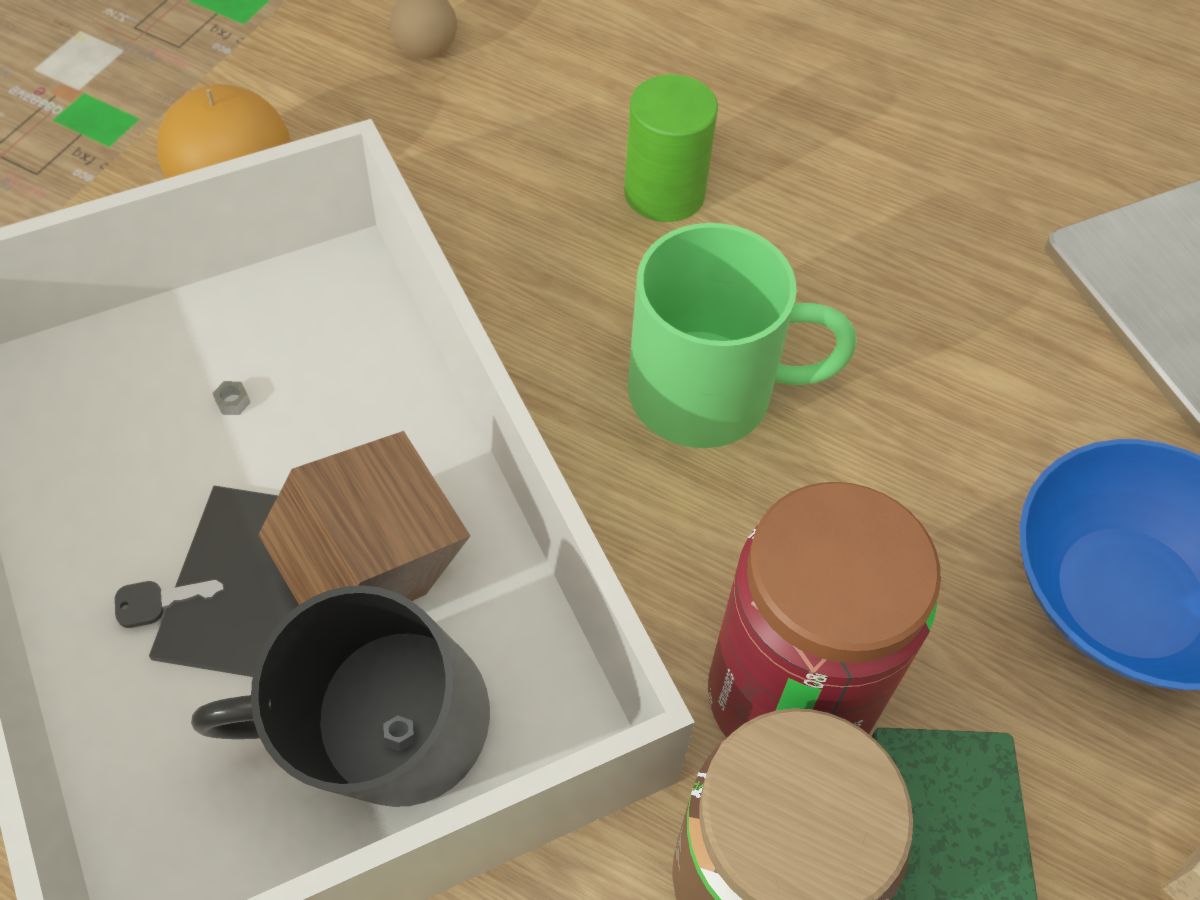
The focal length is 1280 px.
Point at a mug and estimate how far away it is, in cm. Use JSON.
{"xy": [351, 694], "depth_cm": 58.2}
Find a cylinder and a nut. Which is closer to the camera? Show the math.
Cylinder: at (669, 147), depth ~ 71.6 cm
Nut: at (396, 726), depth ~ 57.2 cm
Compare the depths: 57.2 < 71.6
Answer: nut
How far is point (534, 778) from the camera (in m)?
0.505
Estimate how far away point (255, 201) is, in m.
0.699
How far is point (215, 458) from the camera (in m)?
0.664
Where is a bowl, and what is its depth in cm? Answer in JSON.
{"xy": [1120, 557], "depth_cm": 64.9}
